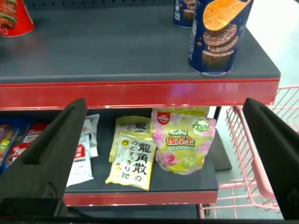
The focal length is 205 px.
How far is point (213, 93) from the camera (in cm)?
29.9
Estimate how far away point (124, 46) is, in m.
0.36
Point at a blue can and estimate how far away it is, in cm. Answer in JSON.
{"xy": [217, 34], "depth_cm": 24.9}
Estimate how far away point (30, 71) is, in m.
0.31
